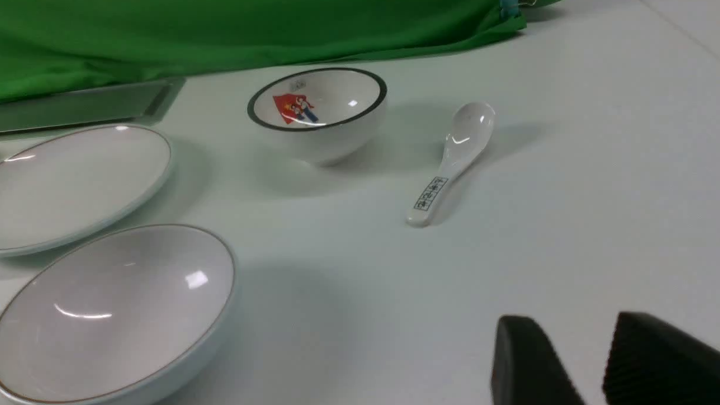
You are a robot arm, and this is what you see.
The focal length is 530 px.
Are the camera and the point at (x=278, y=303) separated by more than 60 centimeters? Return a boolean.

false

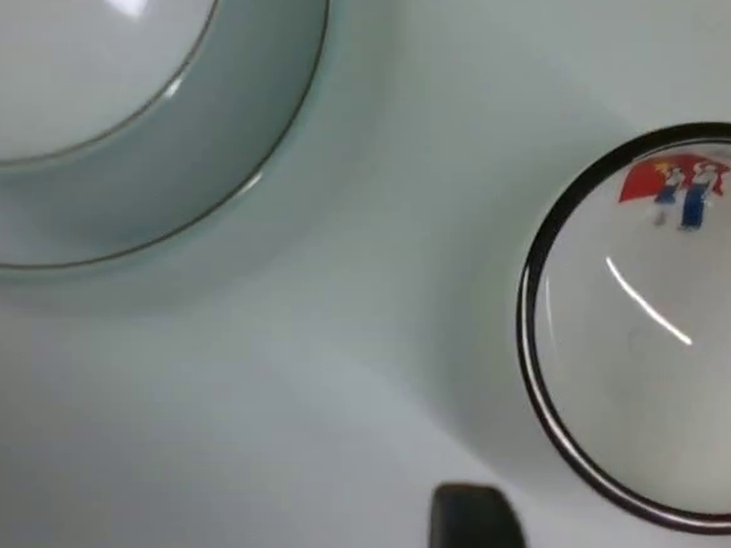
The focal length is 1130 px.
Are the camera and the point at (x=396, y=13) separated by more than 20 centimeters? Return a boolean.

true

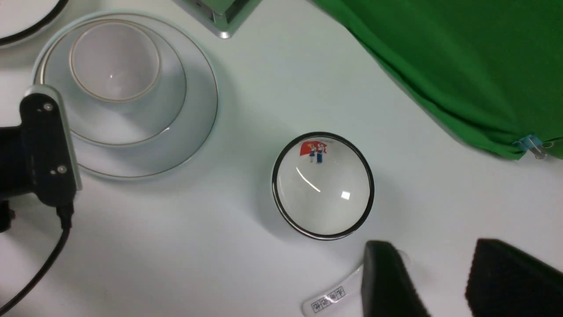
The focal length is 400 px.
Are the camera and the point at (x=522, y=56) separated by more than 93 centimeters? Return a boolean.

false

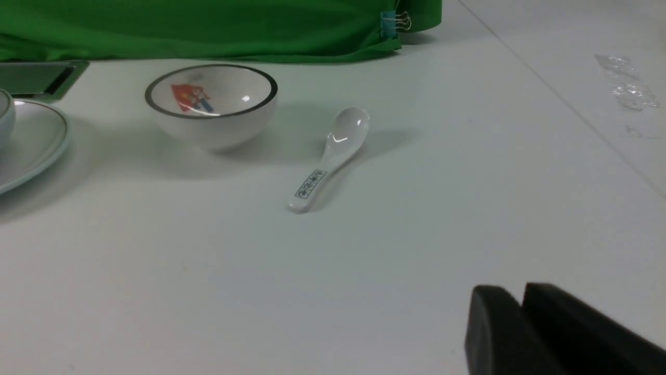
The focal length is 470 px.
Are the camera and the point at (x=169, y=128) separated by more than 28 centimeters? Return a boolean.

true

